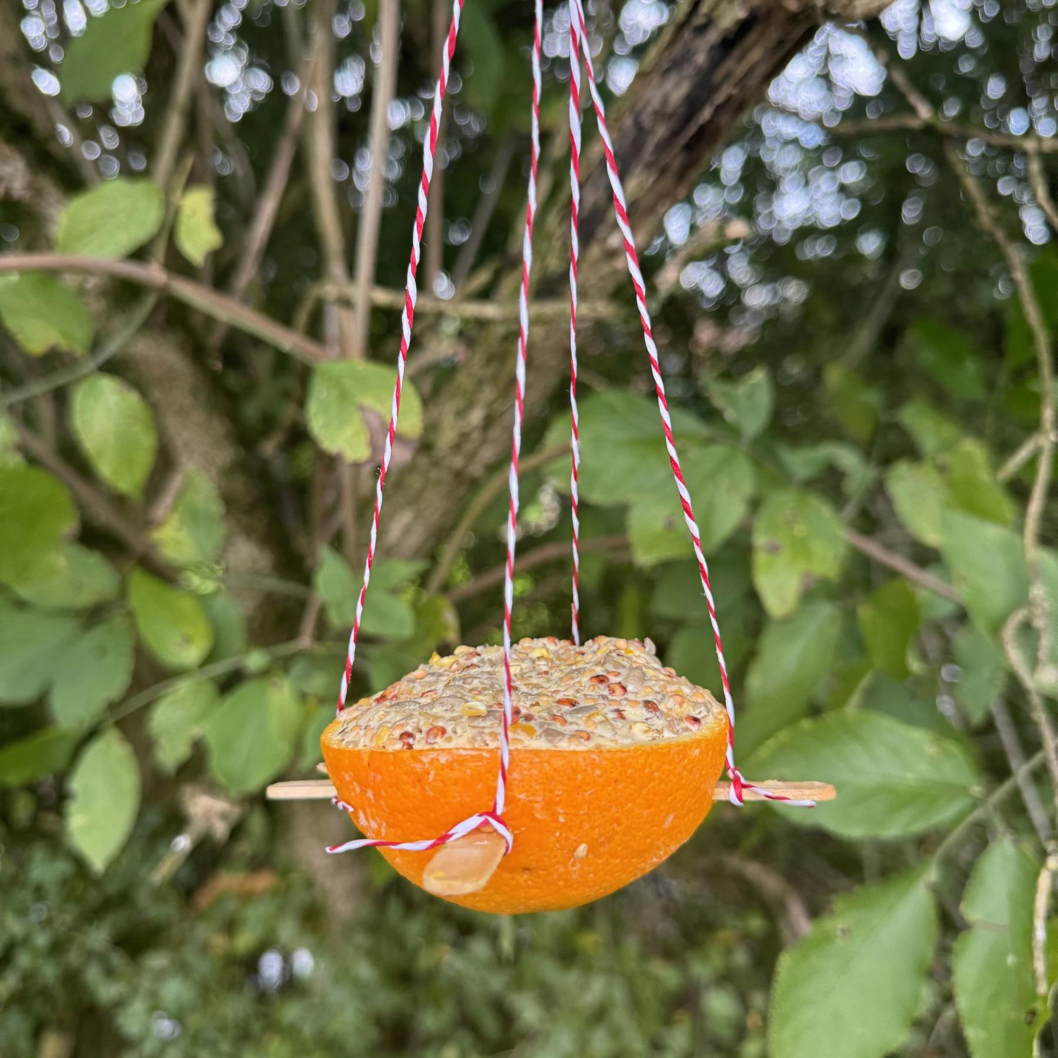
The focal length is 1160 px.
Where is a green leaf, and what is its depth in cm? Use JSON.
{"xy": [872, 773], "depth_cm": 30.4}
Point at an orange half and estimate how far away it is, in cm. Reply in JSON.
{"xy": [544, 810], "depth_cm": 20.7}
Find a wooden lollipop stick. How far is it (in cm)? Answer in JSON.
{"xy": [717, 794], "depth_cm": 23.7}
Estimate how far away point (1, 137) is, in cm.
38.8
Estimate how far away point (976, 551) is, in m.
0.32
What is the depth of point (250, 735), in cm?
34.3
